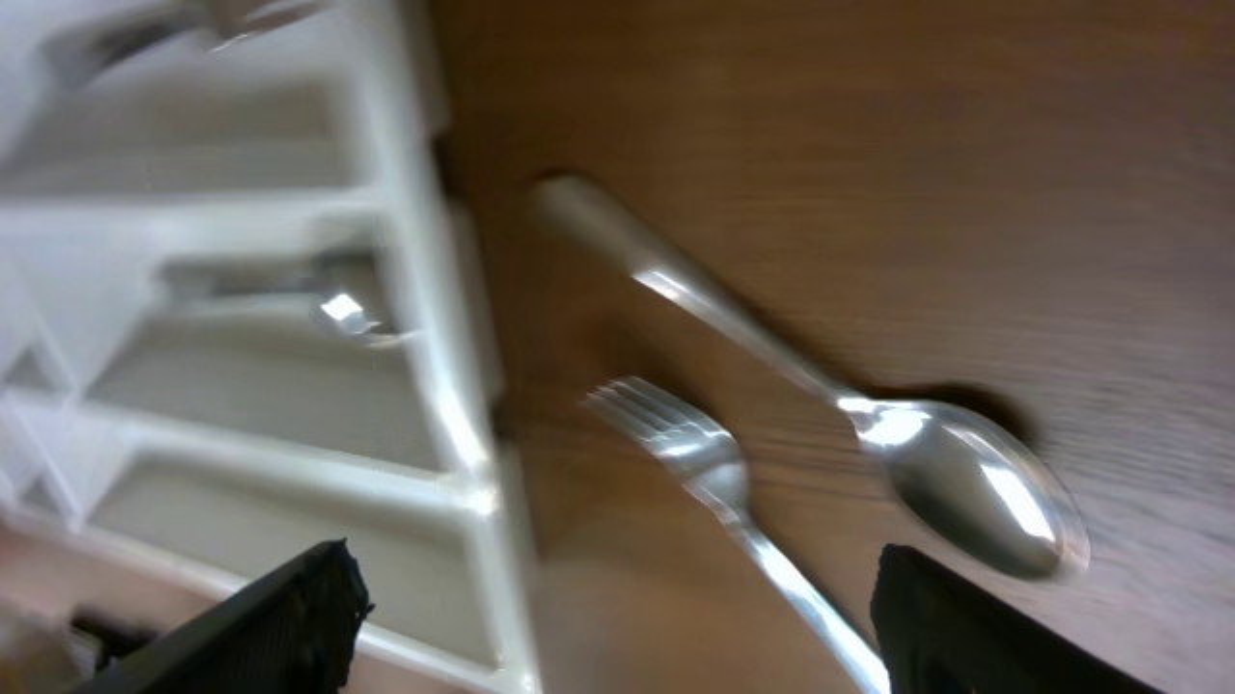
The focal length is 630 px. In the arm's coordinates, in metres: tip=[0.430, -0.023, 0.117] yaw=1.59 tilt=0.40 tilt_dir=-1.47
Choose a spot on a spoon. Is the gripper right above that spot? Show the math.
Spoon: at (971, 480)
Where the gripper would land: (765, 295)
Error right in the picture ≈ 0.070 m
Error up in the picture ≈ -0.051 m
Picture right, in the arm's axes = (cos(yaw), sin(yaw)) = (cos(1.59), sin(1.59)) = (-0.019, 1.000)
Picture up, in the arm's axes = (-sin(yaw), cos(yaw)) = (-1.000, -0.019)
Move = error right * picture right + error up * picture up = 0.070 * (-0.019, 1.000) + (-0.051) * (-1.000, -0.019) = (0.050, 0.071) m
Target = tip + move = (0.430, -0.023) + (0.050, 0.071) = (0.480, 0.048) m
Length of the move = sqrt(0.050^2 + 0.071^2) = 0.087 m
Lined up (within 0.02 m)? 0.087 >= 0.02, so no
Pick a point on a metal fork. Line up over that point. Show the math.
Metal fork: at (680, 434)
Where the gripper would land: (765, 295)
Error right in the picture ≈ -0.024 m
Error up in the picture ≈ -0.060 m
Picture right, in the arm's axes = (cos(yaw), sin(yaw)) = (cos(1.59), sin(1.59)) = (-0.019, 1.000)
Picture up, in the arm's axes = (-sin(yaw), cos(yaw)) = (-1.000, -0.019)
Move = error right * picture right + error up * picture up = -0.024 * (-0.019, 1.000) + (-0.060) * (-1.000, -0.019) = (0.060, -0.023) m
Target = tip + move = (0.430, -0.023) + (0.060, -0.023) = (0.490, -0.046) m
Length of the move = sqrt(0.060^2 + (-0.023)^2) = 0.064 m
Lined up before the move (within 0.02 m)? 0.064 >= 0.02, so no
